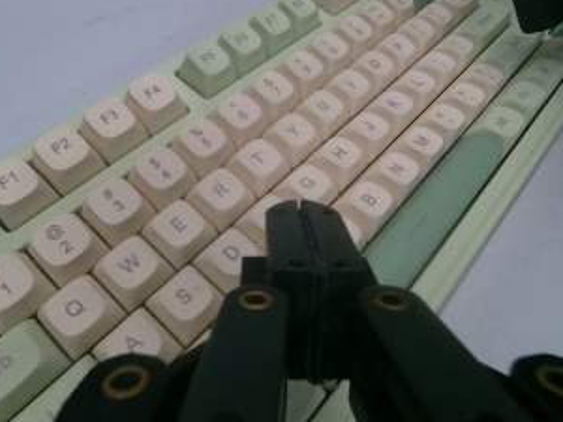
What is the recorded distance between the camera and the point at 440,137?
6.38 inches

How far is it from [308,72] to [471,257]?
9.5 centimetres

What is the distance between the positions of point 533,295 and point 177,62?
170 millimetres

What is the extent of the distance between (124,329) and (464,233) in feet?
0.38

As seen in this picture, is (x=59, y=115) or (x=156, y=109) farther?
(x=59, y=115)

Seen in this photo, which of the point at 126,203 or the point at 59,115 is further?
the point at 59,115

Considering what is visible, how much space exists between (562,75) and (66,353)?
23.4 cm

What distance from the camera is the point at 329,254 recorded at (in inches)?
3.15

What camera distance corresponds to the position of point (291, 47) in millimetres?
184

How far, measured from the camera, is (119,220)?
0.12 m

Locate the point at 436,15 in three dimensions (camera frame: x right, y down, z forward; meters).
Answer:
(0.077, -0.097, 0.207)

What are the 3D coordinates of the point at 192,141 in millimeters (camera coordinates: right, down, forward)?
(-31, -24, 140)

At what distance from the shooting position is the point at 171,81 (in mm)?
163

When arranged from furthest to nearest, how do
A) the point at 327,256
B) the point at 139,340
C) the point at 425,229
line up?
the point at 425,229 → the point at 139,340 → the point at 327,256

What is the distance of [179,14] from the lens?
238 mm

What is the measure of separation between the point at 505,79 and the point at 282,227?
0.16m

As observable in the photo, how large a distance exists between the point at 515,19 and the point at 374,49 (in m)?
0.09

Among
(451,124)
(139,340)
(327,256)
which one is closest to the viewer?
(327,256)

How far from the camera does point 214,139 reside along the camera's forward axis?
0.14m

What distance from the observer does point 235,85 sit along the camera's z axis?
6.55 inches

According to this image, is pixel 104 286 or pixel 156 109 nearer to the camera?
pixel 104 286

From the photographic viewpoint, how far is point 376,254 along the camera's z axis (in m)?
0.13

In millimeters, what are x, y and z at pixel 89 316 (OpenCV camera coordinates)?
(-53, 29, 108)
